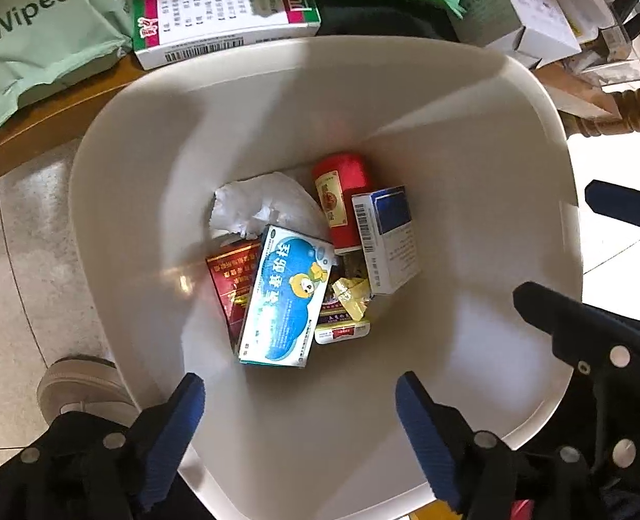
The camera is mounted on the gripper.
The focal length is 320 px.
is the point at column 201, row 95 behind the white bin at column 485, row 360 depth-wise no
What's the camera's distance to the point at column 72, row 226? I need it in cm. 7.5 centimeters
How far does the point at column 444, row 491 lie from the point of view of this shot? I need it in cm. 6.3 centimeters
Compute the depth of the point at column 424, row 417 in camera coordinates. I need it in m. 0.085 meters
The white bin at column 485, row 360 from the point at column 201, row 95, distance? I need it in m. 0.242 meters
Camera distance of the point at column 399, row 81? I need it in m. 0.122 meters
